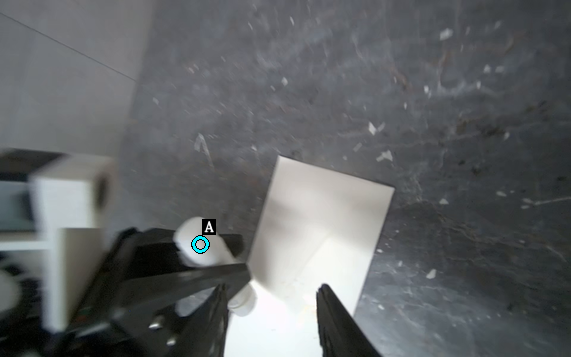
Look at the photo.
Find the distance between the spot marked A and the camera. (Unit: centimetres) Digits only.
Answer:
13.4
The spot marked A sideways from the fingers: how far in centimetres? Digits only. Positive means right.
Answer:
-4.6
